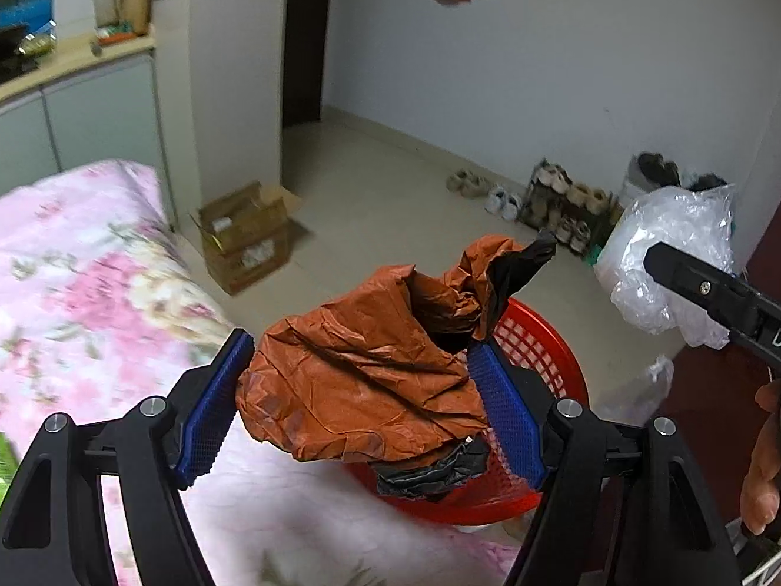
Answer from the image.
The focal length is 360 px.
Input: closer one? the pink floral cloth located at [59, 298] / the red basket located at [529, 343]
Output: the pink floral cloth
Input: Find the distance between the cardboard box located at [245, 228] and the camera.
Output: 106.0cm
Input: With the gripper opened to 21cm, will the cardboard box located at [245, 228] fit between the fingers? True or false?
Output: false
